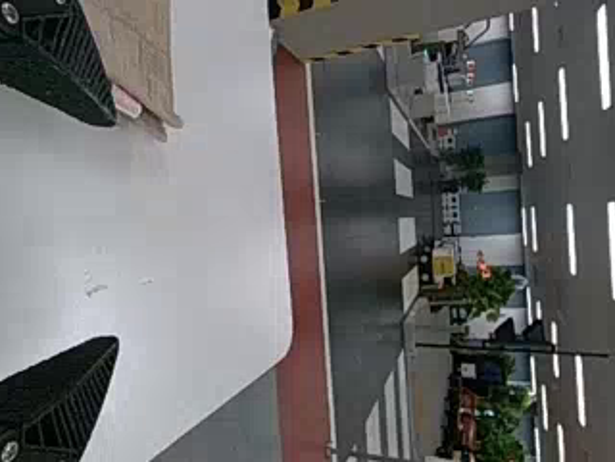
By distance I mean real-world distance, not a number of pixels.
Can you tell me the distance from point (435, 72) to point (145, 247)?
349.66 inches

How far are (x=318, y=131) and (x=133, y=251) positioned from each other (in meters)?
3.104

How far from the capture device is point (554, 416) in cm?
1003.9

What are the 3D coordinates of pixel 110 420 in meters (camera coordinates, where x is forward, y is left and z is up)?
(0.280, 0.137, -0.131)

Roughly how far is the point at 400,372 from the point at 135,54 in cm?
628.8

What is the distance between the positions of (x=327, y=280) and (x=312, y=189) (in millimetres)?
742

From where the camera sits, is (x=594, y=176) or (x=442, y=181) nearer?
(x=594, y=176)

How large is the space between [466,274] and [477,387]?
205.86 inches

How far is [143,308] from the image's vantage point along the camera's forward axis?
0.318 m

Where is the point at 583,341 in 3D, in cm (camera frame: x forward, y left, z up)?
(735.0, -468.3, -188.3)

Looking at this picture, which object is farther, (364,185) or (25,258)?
(364,185)

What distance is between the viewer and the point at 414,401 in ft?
21.819

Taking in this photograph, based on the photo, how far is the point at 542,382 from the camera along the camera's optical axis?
37.423 ft

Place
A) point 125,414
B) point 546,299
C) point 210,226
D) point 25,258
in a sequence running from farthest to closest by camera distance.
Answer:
point 546,299 → point 210,226 → point 125,414 → point 25,258

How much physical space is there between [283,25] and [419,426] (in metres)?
6.627

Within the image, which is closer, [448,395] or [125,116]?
[125,116]

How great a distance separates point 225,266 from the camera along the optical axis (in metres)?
0.432

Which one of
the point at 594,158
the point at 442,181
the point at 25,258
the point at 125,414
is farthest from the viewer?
the point at 442,181

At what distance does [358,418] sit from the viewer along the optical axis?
3.942 m

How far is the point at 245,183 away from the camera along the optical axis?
480 millimetres

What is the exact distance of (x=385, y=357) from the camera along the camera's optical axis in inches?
207.24

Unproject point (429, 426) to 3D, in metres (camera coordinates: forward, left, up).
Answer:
(8.084, -2.312, -3.723)

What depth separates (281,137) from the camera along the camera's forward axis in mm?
2639
